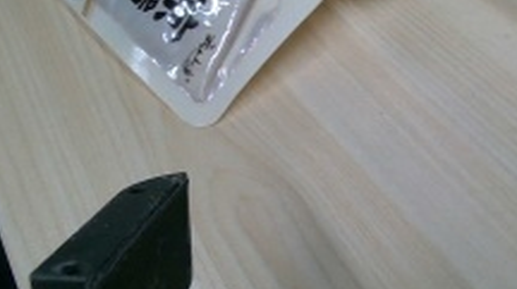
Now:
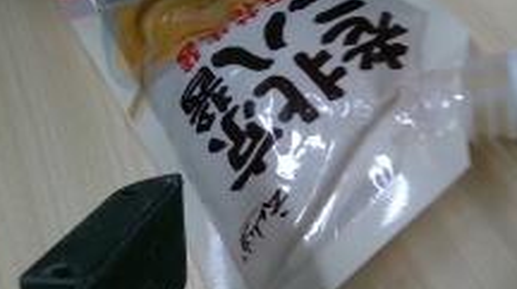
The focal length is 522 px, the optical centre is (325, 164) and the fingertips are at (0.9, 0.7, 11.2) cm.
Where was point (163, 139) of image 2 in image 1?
[116, 24]
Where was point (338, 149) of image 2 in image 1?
[242, 2]
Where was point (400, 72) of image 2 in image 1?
out of view
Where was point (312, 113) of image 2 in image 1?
out of view
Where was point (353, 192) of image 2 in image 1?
[253, 24]
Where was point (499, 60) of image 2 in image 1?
out of view
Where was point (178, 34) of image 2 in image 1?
out of view
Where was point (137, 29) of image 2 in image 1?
out of view
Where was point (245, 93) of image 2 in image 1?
out of view
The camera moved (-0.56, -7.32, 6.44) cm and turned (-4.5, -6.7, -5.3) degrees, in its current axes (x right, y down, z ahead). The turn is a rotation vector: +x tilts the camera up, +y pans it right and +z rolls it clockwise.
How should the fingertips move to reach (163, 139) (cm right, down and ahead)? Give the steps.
Match in image 1: (116, 24)
Lens distortion: small
Corrected for the turn = (116, 24) rotated by (4.5, 6.7, 5.3) degrees = (195, -31)
Parallax in y = -31 − 139 = -170 px
Pixels from centre = -31 − 164 = -195 px
Depth = (focal length × move down − pixels from centre × move ahead) ÷ parallax = (522 × (-7.32) − (-195) × 6.44) ÷ (-170) = (-3821.04 − (-1255.8)) ÷ (-170) = -2565.24 ÷ (-170) = 15.1 cm
Right of the camera = (x − centre x) × depth ÷ focal length = (163 − 325) × 15.1 ÷ 522 = -4.7 cm
Down from the camera = (y − centre y) × depth ÷ focal length = (139 − 164) × 15.1 ÷ 522 = -0.7 cm
From the fingertips = (right, down, depth) − fingertips = (-4.7, -0.7, 15.1) − (0.9, 0.7, 11.2) = (-5.6, -1.4, 3.9) cm
Would the fingertips close on that exact spot? no
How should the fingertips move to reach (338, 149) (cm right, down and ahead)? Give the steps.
Match in image 1: (242, 2)
Lens distortion: small
Corrected for the turn = (242, 2) rotated by (4.5, 6.7, 5.3) degrees = (320, -47)
Parallax in y = -47 − 149 = -196 px
Pixels from centre = -47 − 164 = -211 px
Depth = (focal length × move down − pixels from centre × move ahead) ÷ parallax = (522 × (-7.32) − (-211) × 6.44) ÷ (-196) = (-3821.04 − (-1358.84)) ÷ (-196) = -2462.2 ÷ (-196) = 12.6 cm
Right of the camera = (x − centre x) × depth ÷ focal length = (338 − 325) × 12.6 ÷ 522 = 0.3 cm
Down from the camera = (y − centre y) × depth ÷ focal length = (149 − 164) × 12.6 ÷ 522 = -0.4 cm
From the fingertips = (right, down, depth) − fingertips = (0.3, -0.4, 12.6) − (0.9, 0.7, 11.2) = (-0.6, -1.1, 1.4) cm
Would the fingertips close on that exact spot? no
